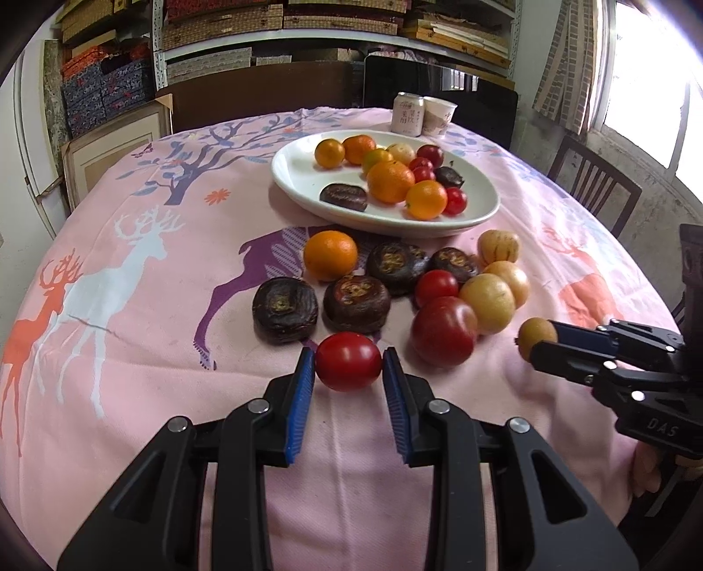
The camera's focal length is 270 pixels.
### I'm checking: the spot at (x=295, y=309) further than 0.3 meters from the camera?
no

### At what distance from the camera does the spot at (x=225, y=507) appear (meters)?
0.039 meters

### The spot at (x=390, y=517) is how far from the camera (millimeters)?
93 millimeters

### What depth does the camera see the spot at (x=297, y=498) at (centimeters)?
9.8 centimeters

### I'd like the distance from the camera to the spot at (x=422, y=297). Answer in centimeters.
17.0 centimeters

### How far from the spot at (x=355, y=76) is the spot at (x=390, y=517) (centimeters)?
138.6 centimeters

